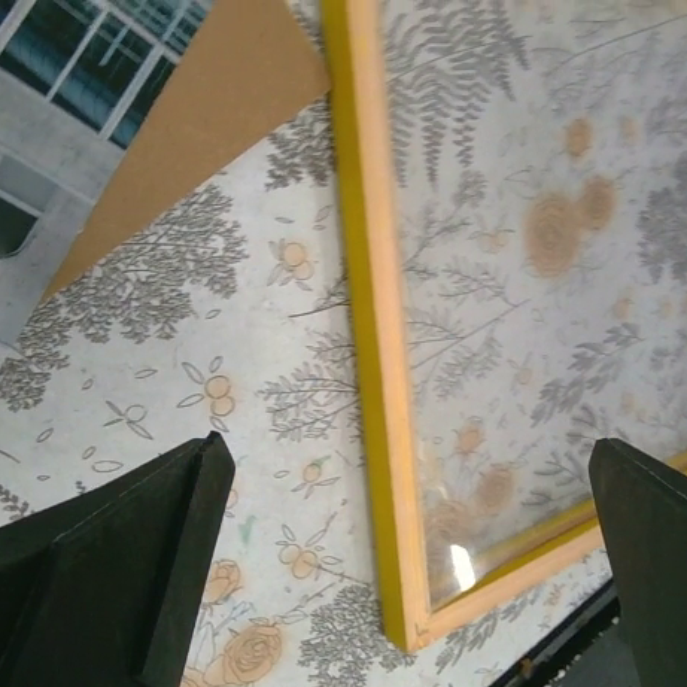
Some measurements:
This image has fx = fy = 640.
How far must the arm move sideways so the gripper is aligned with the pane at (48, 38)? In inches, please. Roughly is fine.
left: 4in
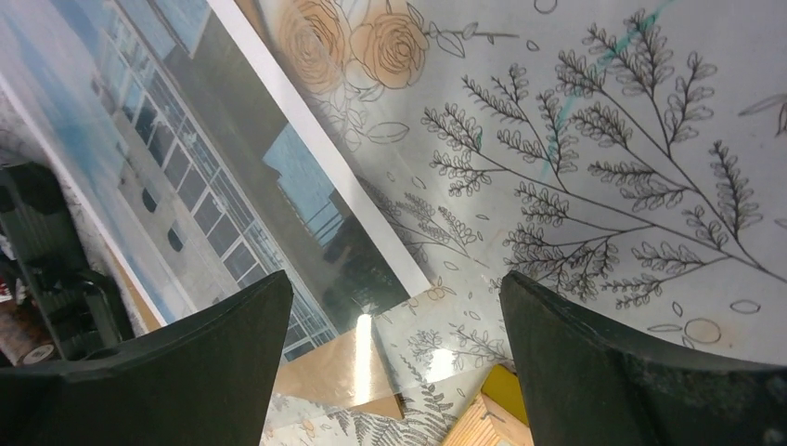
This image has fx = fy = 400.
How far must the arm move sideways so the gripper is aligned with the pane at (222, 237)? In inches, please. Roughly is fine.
left: 4in
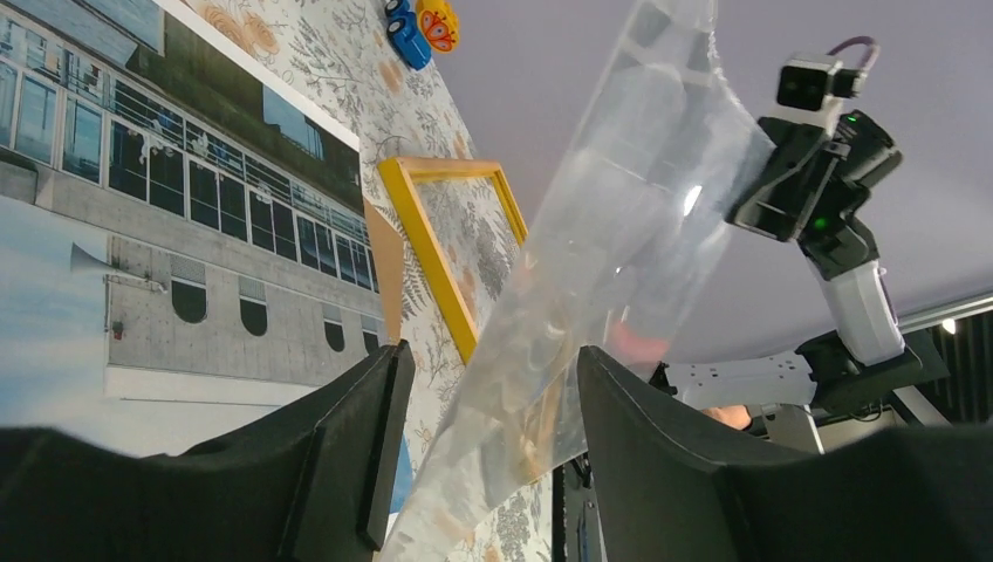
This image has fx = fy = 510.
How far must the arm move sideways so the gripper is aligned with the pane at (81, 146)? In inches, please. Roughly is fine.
left: 6in
